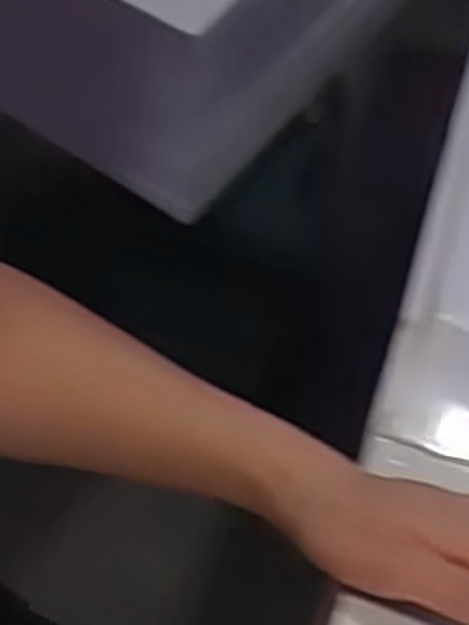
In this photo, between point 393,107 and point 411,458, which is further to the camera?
point 393,107

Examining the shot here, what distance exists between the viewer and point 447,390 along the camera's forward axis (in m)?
0.511

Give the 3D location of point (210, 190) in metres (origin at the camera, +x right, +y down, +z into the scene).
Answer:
(-0.020, -0.099, 0.788)

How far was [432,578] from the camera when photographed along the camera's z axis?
16.45 inches

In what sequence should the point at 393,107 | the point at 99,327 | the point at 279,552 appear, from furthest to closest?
the point at 393,107, the point at 279,552, the point at 99,327

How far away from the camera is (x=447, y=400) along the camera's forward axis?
0.507m

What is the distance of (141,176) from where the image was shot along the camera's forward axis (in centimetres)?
80.3

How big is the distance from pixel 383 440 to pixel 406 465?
0.055 ft

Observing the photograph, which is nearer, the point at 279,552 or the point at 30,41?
the point at 279,552

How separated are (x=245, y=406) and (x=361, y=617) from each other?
0.341ft

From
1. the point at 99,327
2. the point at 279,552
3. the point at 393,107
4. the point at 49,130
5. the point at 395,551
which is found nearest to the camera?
the point at 395,551

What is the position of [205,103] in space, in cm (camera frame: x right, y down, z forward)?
(-2.1, -15.1, 69.7)

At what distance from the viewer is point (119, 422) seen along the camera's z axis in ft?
1.482

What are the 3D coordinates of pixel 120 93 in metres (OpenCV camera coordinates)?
(-0.086, -0.165, 0.725)

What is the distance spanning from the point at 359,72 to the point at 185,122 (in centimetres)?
67.9

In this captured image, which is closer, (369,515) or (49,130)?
(369,515)

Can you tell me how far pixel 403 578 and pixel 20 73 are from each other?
53.7cm

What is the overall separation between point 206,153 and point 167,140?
0.103ft

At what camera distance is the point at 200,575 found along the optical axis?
0.689 m

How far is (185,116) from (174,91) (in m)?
0.024

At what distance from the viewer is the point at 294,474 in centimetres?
43.7

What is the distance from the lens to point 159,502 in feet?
2.279

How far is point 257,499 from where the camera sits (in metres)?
0.443
